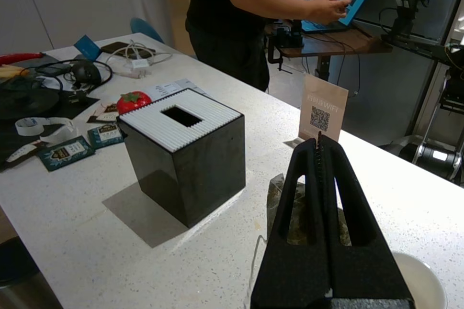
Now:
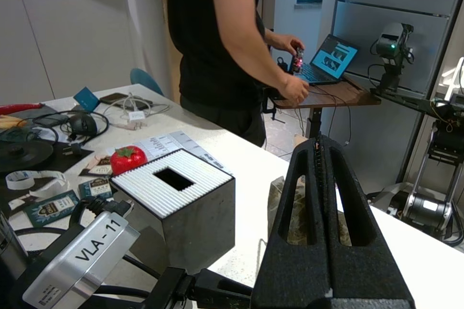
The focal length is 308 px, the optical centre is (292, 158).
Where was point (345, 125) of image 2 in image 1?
[354, 76]
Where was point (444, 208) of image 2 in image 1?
[454, 158]
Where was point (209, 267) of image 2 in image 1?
[219, 207]
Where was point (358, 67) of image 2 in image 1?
[369, 13]
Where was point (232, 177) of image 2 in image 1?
[240, 114]
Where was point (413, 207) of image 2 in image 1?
[423, 157]
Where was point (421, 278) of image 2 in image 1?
[430, 216]
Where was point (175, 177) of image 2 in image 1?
[182, 114]
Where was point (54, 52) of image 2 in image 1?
[50, 3]
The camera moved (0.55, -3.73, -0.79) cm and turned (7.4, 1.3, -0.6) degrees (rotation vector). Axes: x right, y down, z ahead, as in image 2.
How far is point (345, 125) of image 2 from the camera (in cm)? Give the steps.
Match in image 1: (354, 76)
Lens distortion: small
With the camera's turn undone = (354, 76) rotated by (-7.4, -1.3, 0.6) degrees = (346, 118)
Parallax in y = 118 - 125 = -7 px, too small to triangulate
Estimated depth ≈ 186.2 cm
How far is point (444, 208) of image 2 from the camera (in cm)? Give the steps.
Match in image 1: (454, 158)
Lens distortion: small
With the camera's turn undone = (454, 158) rotated by (-7.4, -1.3, 0.6) degrees = (446, 199)
Parallax in y = 199 - 208 = -9 px, too small to triangulate
Estimated depth ≈ 124.7 cm
